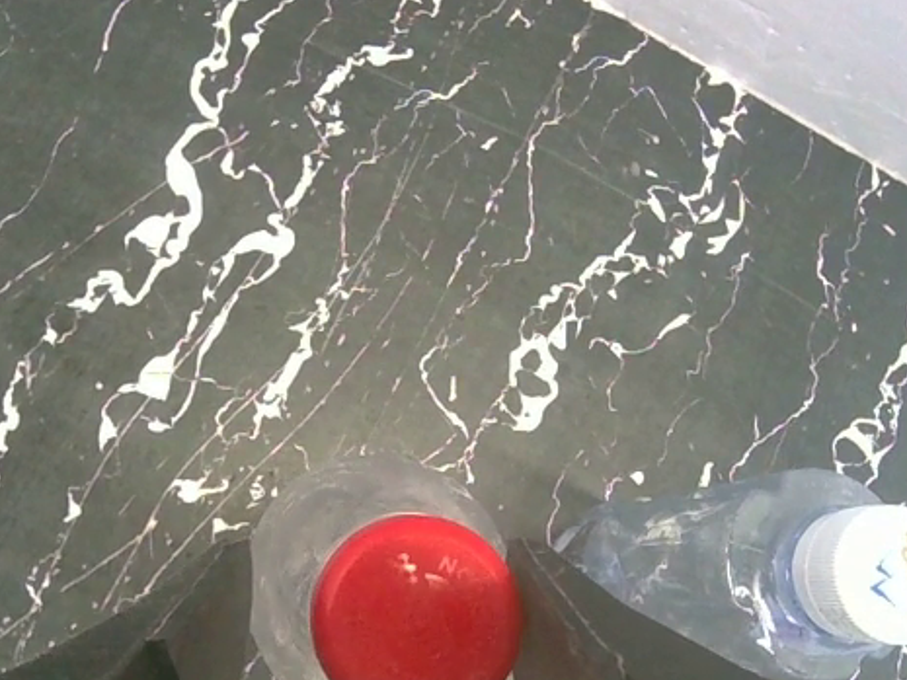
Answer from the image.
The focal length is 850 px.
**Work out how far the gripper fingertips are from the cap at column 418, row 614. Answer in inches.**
0.7 inches

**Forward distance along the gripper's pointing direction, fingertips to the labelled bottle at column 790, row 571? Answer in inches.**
0.9 inches

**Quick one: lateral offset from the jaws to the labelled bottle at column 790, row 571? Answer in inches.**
Right 3.9 inches

